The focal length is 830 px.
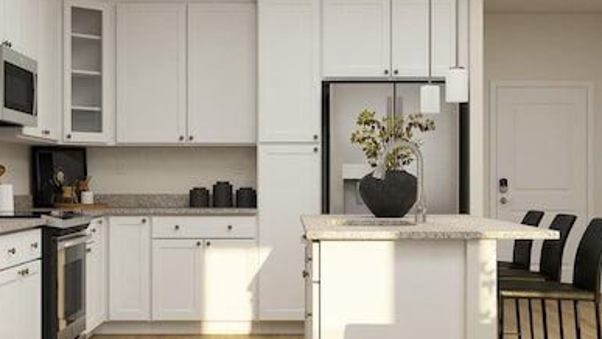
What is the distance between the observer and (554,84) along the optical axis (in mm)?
8297

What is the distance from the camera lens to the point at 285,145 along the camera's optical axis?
5991 millimetres

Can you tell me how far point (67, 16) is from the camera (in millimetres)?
5940

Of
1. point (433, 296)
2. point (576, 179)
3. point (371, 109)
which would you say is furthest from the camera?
point (576, 179)

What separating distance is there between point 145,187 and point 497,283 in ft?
12.1

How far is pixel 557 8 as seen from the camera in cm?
813

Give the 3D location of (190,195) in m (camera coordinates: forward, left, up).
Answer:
(6.34, 0.84, -0.20)

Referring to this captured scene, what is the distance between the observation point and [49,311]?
4390 millimetres

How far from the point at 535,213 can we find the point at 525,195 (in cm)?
359

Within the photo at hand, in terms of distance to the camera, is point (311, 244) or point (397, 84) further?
point (397, 84)

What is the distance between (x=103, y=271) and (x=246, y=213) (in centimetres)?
109

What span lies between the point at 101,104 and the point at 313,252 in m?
3.23

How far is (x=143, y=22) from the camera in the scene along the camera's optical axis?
618 centimetres

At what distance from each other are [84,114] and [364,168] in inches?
81.9

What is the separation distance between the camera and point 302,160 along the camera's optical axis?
5991 millimetres

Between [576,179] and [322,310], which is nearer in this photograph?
[322,310]

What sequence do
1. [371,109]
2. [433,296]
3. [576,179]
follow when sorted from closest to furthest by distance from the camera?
[433,296] < [371,109] < [576,179]

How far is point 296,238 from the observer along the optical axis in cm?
597

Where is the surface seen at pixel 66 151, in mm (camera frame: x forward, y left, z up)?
(6342, 1796, 137)

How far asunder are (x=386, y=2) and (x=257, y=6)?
938mm

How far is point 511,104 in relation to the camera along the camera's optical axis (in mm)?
8303

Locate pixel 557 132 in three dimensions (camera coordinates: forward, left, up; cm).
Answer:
(831, -254, 36)

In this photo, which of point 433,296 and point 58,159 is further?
point 58,159
